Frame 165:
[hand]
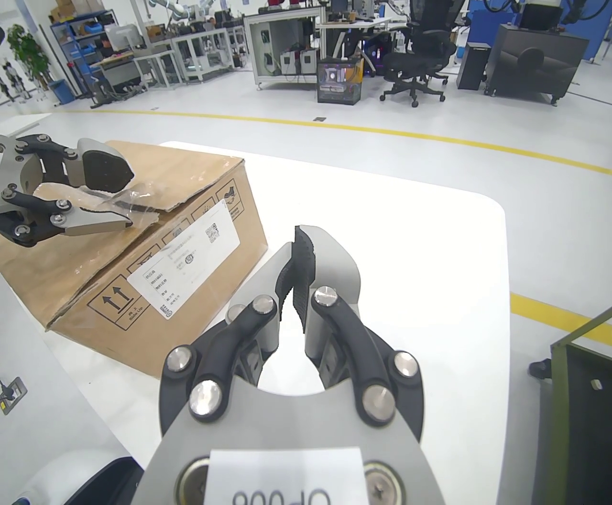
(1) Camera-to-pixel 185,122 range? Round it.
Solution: Somewhere near 2.8 m.
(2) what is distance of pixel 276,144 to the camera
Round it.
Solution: It's 2.1 m away.
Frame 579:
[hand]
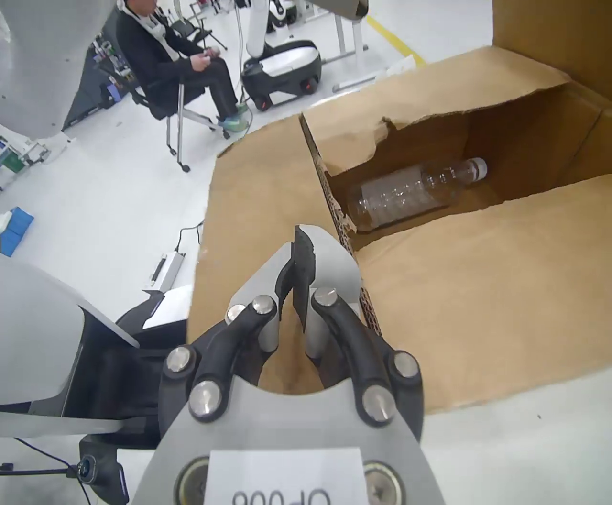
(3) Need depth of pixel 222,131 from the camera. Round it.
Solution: The camera is 2.1 m from pixel 222,131.
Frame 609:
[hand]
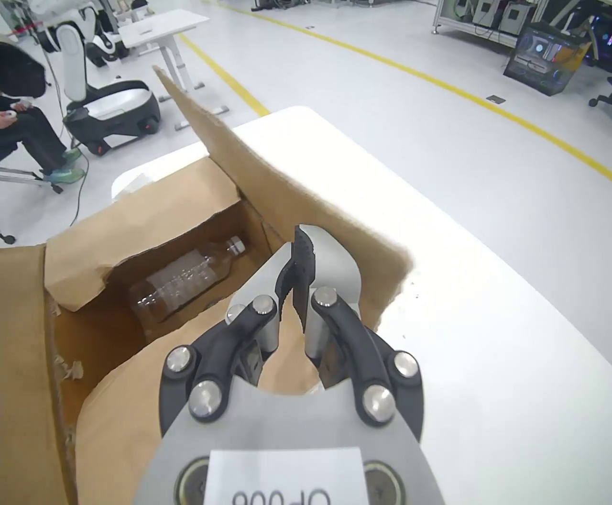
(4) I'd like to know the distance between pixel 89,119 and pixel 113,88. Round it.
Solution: Around 0.3 m.
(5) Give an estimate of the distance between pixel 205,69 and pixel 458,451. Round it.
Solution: That's roughly 3.5 m.
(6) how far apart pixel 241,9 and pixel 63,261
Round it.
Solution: It comes to 6.0 m.
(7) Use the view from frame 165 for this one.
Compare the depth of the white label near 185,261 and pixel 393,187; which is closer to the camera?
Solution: The white label near 185,261, by the look of it.
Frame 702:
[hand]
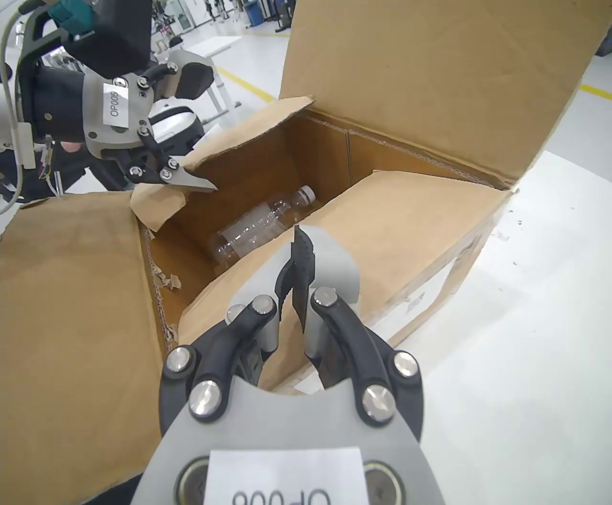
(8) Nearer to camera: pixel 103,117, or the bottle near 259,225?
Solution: Pixel 103,117 is nearer the lens.
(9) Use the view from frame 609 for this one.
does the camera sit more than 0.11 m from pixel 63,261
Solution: yes
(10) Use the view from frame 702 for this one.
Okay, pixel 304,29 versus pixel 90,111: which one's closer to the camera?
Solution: Pretty sure it's pixel 90,111.
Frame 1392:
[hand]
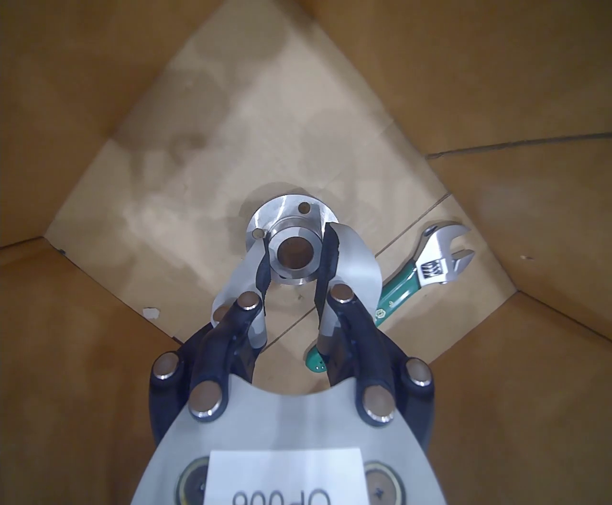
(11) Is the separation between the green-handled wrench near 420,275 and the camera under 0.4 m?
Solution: yes
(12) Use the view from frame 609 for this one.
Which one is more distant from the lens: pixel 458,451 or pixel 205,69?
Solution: My answer is pixel 205,69.
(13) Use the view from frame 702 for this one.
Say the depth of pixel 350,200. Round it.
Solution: Its depth is about 0.2 m.
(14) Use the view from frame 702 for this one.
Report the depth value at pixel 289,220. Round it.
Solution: The camera is 0.4 m from pixel 289,220.
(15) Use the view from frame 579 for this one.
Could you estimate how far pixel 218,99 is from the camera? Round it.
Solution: 1.8 m or so.
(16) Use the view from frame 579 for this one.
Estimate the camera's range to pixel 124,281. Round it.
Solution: Around 1.5 m.
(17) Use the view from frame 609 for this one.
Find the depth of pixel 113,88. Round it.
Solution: It's about 1.6 m away.
